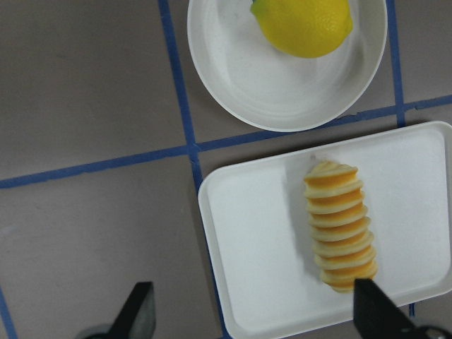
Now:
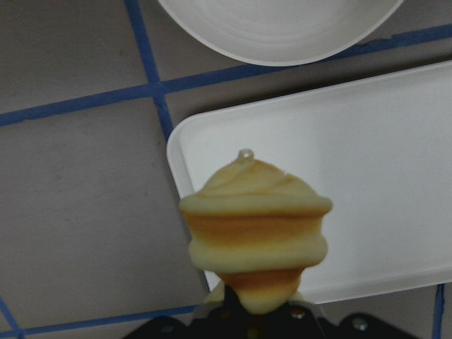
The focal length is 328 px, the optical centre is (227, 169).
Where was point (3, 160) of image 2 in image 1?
[56, 207]
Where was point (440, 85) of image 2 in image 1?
[392, 146]
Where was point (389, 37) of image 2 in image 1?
[355, 114]
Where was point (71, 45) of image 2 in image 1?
[130, 116]
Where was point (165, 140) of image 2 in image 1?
[196, 188]
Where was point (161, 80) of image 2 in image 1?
[196, 142]
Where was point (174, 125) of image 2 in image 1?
[203, 176]
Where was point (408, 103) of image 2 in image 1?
[372, 158]
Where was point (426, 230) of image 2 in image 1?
[396, 257]
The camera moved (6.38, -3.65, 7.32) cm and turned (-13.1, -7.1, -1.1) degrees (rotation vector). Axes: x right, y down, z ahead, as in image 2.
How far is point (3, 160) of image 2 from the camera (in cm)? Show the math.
Match in image 1: (56, 207)
Lens distortion: small
With the camera's turn undone = (56, 207) rotated by (13.1, 7.1, 1.1) degrees = (105, 129)
Disparity in x = 105 − 3 = 102 px
Pixels from centre = 105 − 227 = -122 px
Depth = (focal length × move right − pixels from centre × move ahead) ÷ disparity = (328 × 6.38 − (-122) × 7.32) ÷ 102 = (2092.64 − (-893.04)) ÷ 102 = 2985.68 ÷ 102 = 29.3 cm
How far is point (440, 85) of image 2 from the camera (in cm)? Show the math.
Match in image 1: (392, 146)
Lens distortion: small
With the camera's turn undone = (392, 146) rotated by (13.1, 7.1, 1.1) degrees = (457, 67)
Disparity in y = 67 − 85 = -18 px
Pixels from centre = 67 − 169 = -102 px
Depth = (focal length × move down − pixels from centre × move ahead) ÷ disparity = (328 × (-3.65) − (-102) × 7.32) ÷ (-18) = (-1197.2 − (-746.64)) ÷ (-18) = -450.56 ÷ (-18) = 25.0 cm
